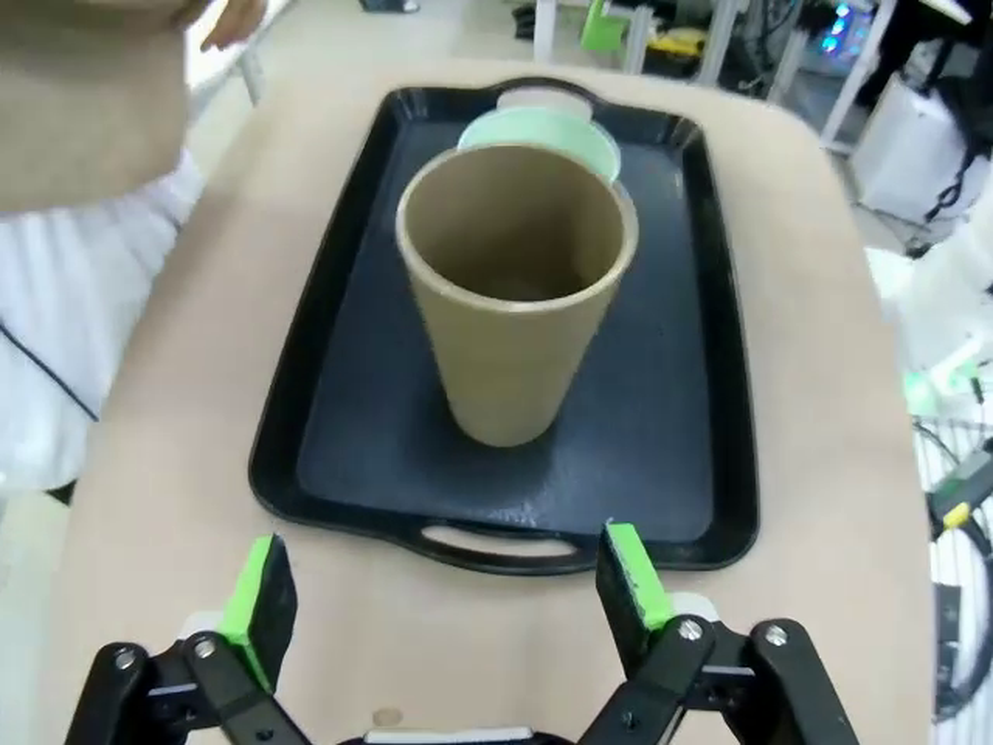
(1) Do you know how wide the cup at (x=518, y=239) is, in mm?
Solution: Probably around 85 mm.
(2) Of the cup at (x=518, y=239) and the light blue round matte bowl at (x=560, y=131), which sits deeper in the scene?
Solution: The light blue round matte bowl is farther.
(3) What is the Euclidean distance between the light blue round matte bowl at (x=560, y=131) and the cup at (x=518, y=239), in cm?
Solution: Close to 18.1 cm.
